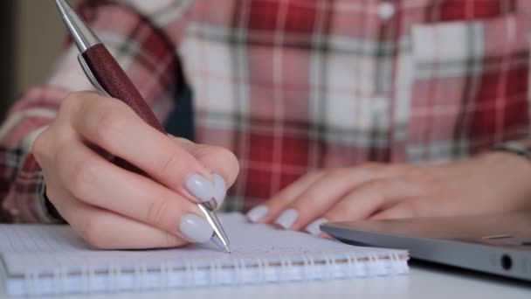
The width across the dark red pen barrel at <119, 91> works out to 10 millimeters.
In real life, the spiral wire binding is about 133 millimeters long.
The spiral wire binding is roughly 8 millimeters across.
